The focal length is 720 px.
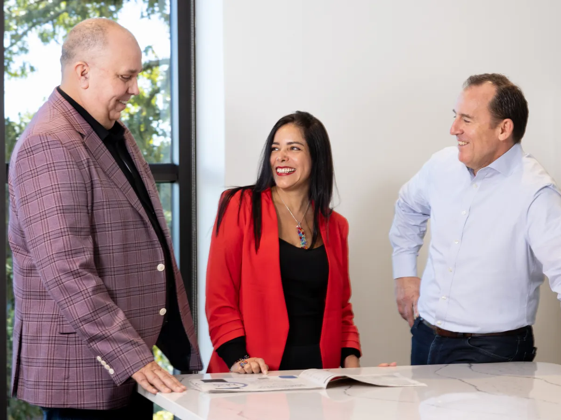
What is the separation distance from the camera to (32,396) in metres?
1.71

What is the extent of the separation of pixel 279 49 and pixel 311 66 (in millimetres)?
143

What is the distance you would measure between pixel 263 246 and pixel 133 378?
2.29 ft

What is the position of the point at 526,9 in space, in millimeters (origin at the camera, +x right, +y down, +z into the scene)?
(1075, -881, 3102)

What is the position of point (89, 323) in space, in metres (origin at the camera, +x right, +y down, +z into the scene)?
(-0.42, 0.25, 1.60)

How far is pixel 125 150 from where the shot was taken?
193cm

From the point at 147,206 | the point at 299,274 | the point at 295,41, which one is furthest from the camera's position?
the point at 295,41

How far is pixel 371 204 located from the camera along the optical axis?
9.54 ft

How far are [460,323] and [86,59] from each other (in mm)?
1333

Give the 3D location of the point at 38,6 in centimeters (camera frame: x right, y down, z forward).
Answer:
(-95, -80, 288)

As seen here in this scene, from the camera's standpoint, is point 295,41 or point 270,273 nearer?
point 270,273

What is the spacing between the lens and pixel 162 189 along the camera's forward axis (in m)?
3.08

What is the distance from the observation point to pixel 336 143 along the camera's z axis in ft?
9.29

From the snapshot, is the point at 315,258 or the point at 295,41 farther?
the point at 295,41

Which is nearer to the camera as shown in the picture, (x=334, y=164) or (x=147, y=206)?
(x=147, y=206)

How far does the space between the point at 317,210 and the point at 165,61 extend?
113cm

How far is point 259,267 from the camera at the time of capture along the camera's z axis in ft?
7.14

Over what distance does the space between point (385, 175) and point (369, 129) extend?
20cm

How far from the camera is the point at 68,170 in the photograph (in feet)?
5.40

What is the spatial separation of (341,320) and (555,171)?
1.40 meters

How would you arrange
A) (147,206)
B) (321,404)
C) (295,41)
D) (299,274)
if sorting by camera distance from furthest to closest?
(295,41) → (299,274) → (147,206) → (321,404)

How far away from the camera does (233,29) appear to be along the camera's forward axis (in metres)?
2.68

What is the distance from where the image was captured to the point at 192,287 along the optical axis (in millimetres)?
2996
